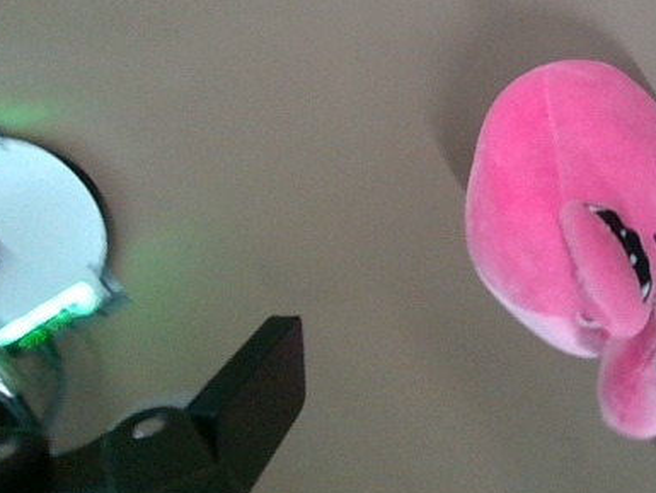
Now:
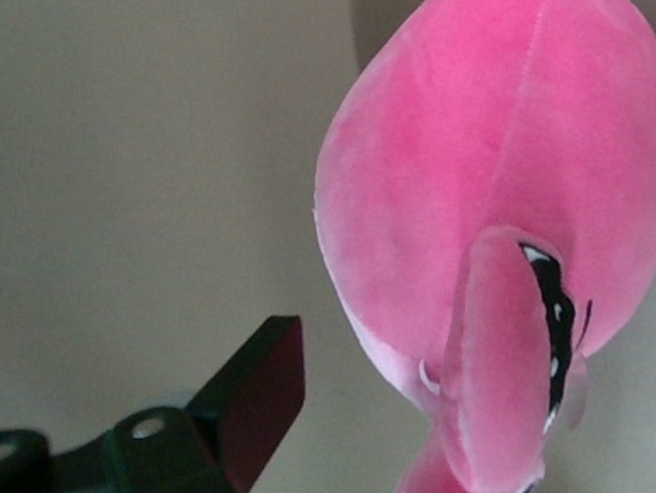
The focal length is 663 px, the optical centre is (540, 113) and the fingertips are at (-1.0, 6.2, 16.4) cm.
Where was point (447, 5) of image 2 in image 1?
[496, 116]
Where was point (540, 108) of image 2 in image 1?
[570, 141]
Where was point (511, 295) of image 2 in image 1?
[586, 225]
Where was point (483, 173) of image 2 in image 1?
[554, 190]
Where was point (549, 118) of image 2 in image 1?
[577, 144]
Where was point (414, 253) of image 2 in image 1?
[541, 251]
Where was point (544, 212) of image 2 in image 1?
[597, 192]
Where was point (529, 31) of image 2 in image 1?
[544, 106]
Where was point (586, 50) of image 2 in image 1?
[581, 99]
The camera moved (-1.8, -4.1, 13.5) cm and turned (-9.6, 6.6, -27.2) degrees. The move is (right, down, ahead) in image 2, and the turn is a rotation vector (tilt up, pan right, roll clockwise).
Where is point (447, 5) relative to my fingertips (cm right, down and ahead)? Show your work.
Match in image 1: (496, 116)
Lens distortion: small
Without the rotation = (496, 116) rotated by (9.6, -6.6, 27.2) degrees = (450, -32)
Disparity in y = -32 - 5 = -37 px
Pixels from centre = -32 - 113 = -145 px
Depth = (focal length * move down - pixels from centre * move ahead) / disparity = (663 * (-4.1) - (-145) * 13.5) / (-37) = (-2718.3 - (-1957.5)) / (-37) = -760.8 / (-37) = 20.6 cm
Right of the camera = (x - centre x) * depth / focal length = (447 - 540) * 20.6 / 663 = -2.9 cm
Down from the camera = (y - centre y) * depth / focal length = (5 - 113) * 20.6 / 663 = -3.4 cm
From the fingertips = (right, down, depth) - fingertips = (-2.9, -3.4, 20.6) - (-1.0, 6.2, 16.4) = (-1.9, -9.6, 4.2) cm
Between the fingers? no
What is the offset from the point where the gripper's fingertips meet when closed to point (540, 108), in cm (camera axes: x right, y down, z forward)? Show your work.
Match in image 1: (570, 141)
Lens distortion: small
Without the rotation = (570, 141) rotated by (9.6, -6.6, 27.2) degrees = (506, 26)
Disparity in y = 26 - 108 = -82 px
Pixels from centre = 26 - 113 = -87 px
Depth = (focal length * move down - pixels from centre * move ahead) / disparity = (663 * (-4.1) - (-87) * 13.5) / (-82) = (-2718.3 - (-1174.5)) / (-82) = -1543.8 / (-82) = 18.8 cm
Right of the camera = (x - centre x) * depth / focal length = (540 - 540) * 18.8 / 663 = 0.0 cm
Down from the camera = (y - centre y) * depth / focal length = (108 - 113) * 18.8 / 663 = -0.1 cm
From the fingertips = (right, down, depth) - fingertips = (0.0, -0.1, 18.8) - (-1.0, 6.2, 16.4) = (1.0, -6.3, 2.4) cm
Between the fingers? no
